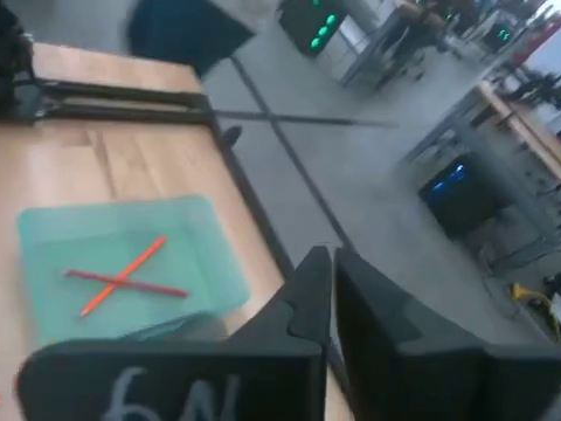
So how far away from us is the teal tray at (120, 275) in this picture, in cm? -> Roughly 53.5 cm.
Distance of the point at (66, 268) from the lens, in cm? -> Roughly 50.4 cm.
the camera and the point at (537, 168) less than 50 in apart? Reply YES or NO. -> NO.
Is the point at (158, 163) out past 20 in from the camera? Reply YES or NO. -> YES.
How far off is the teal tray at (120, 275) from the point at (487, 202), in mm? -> Roughly 3159 mm.
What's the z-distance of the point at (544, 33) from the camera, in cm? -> Roughly 360.6 cm.
